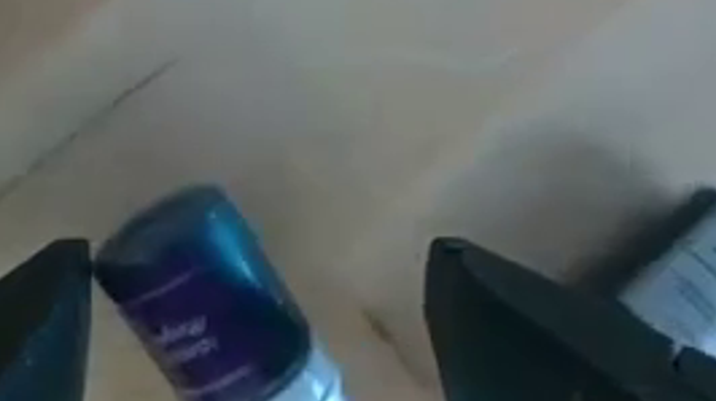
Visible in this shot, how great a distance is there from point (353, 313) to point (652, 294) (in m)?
0.039

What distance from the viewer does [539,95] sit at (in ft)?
0.420

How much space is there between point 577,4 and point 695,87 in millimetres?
22

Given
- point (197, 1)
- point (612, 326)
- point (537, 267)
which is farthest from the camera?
point (537, 267)

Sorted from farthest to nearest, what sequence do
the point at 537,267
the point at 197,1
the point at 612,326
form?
the point at 537,267 → the point at 197,1 → the point at 612,326

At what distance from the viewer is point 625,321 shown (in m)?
0.087

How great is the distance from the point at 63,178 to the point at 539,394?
6.2cm

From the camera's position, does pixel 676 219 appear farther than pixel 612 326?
Yes

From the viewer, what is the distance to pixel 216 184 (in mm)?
115

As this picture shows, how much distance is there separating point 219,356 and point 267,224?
0.027 meters

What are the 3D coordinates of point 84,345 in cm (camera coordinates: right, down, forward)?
(-3.2, 1.7, 9.9)

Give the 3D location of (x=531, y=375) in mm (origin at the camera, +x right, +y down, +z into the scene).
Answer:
(15, 16, 85)

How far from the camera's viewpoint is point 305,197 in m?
0.119

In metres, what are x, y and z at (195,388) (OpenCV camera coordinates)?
(-0.018, 0.021, 0.097)

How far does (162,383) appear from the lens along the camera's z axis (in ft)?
0.385

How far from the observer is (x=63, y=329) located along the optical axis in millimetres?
86

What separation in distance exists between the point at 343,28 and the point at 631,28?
42mm

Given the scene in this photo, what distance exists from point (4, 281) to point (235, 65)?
43mm

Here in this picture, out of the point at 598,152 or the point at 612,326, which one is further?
the point at 598,152

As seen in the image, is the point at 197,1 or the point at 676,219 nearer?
the point at 197,1

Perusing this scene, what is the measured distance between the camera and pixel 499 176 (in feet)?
0.420

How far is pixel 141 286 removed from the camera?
9.4cm

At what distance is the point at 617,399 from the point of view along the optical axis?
0.240ft
